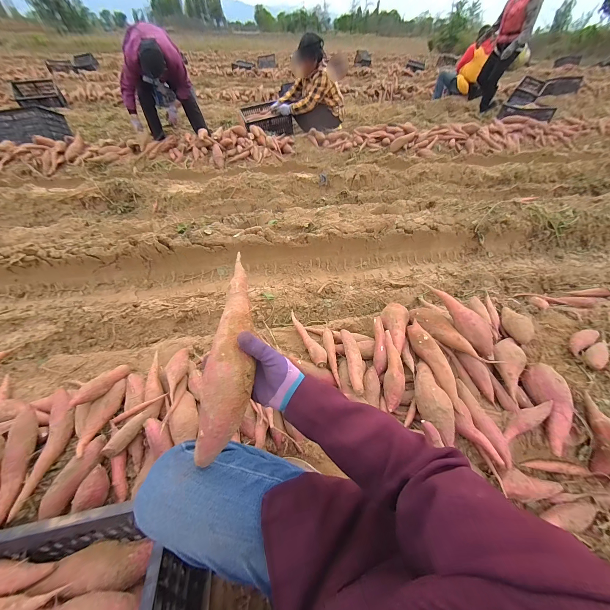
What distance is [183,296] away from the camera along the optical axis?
1126mm

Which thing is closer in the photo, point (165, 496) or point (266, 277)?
point (165, 496)

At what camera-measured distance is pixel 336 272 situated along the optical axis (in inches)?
52.69

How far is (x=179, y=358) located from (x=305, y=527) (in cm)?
59.6

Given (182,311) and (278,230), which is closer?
(182,311)

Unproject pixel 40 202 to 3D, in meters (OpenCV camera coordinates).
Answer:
(-1.703, -0.657, 1.682)

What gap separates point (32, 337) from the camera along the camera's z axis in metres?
0.98

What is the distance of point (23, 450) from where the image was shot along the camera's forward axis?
613 mm

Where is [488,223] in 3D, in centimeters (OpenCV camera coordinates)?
(100.0, -44.4, 142.6)

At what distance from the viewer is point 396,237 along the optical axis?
4.516 ft

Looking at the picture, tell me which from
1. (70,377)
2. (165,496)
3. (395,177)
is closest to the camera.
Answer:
(165,496)

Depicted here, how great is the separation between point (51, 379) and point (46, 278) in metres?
0.60

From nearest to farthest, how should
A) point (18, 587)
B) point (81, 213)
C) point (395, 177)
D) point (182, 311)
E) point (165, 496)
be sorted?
point (165, 496), point (18, 587), point (182, 311), point (81, 213), point (395, 177)

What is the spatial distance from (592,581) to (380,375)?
706 mm

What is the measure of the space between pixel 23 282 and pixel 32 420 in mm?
891

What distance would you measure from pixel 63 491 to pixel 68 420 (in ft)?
0.53

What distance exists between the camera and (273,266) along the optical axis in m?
1.34

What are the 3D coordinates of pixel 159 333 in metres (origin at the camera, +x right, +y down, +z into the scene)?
(-0.574, 0.111, 1.029)

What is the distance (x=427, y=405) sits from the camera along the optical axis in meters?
0.69

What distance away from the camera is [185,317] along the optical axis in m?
1.05

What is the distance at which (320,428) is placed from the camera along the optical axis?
0.34 metres

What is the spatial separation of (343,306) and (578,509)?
85.4cm

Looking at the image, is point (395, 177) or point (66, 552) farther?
point (395, 177)
